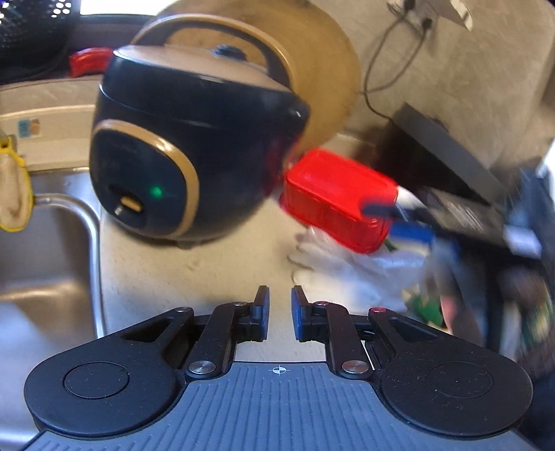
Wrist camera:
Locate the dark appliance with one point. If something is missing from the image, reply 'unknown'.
column 447, row 146
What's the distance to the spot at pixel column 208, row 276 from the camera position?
269 millimetres
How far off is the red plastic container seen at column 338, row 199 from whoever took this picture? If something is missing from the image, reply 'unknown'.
350 millimetres
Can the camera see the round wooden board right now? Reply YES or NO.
YES
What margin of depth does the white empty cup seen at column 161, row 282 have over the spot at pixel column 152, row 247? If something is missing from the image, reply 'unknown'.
unknown
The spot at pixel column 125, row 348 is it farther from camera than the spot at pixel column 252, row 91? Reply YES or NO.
NO
